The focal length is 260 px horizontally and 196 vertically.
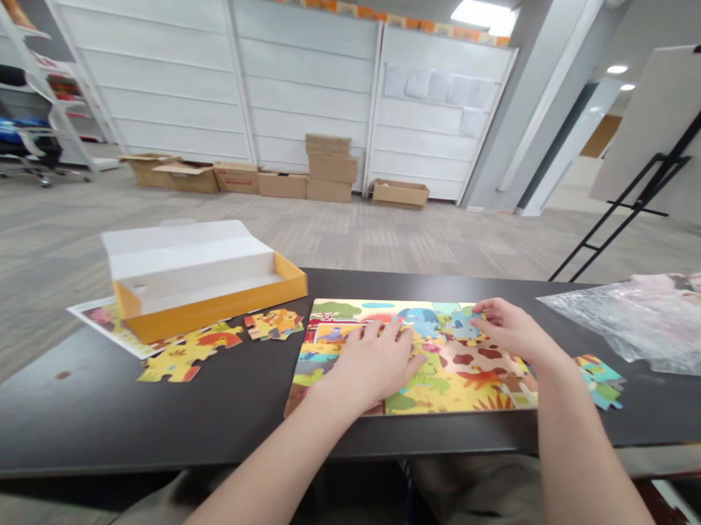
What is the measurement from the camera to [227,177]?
2826mm

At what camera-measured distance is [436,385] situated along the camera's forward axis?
300 millimetres

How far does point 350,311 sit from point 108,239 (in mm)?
431

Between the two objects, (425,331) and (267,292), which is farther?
(267,292)

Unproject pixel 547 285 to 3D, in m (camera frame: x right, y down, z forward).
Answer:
(0.917, 0.144, 1.090)

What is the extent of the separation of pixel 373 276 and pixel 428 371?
3.940ft

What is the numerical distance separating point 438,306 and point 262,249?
1.178ft

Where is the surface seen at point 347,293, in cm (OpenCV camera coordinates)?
(-1.3, 23.0, 144.6)

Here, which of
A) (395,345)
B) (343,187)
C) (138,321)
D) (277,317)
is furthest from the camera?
(343,187)

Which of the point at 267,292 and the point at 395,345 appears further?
the point at 267,292

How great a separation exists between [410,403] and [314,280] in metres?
1.166

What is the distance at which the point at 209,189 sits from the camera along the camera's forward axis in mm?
2743

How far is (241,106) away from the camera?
246.2 cm

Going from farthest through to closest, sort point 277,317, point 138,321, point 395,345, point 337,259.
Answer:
point 337,259
point 277,317
point 138,321
point 395,345

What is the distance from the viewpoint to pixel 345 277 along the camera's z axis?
1479mm

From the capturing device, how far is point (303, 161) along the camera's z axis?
8.342ft

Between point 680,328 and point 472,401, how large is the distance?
0.446m

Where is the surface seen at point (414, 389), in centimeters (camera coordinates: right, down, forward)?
(7.6, 20.1, 29.7)

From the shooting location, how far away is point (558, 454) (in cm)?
20.6

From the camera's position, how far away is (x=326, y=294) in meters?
1.446

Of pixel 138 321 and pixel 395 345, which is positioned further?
pixel 138 321

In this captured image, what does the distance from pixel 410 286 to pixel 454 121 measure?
89.65 inches

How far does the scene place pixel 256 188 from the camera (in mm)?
2837
